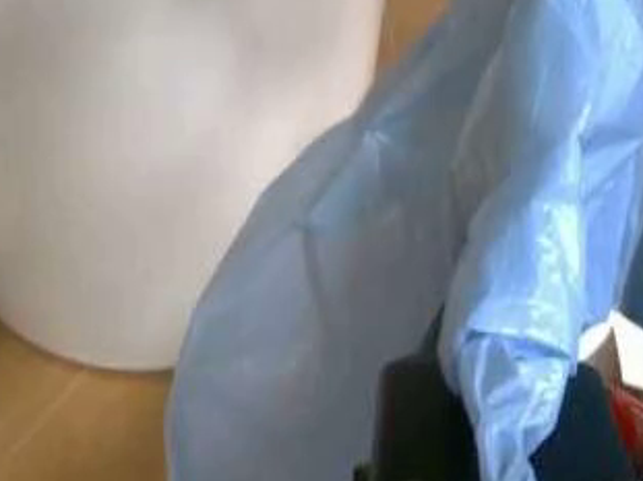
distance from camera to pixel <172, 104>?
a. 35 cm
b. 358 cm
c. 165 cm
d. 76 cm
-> a.
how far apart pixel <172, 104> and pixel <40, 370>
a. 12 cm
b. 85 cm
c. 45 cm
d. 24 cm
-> d.
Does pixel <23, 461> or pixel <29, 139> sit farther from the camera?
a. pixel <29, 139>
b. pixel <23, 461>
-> b.
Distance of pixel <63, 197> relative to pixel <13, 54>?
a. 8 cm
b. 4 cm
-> a.
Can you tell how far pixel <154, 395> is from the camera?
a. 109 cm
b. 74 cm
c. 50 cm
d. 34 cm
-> c.
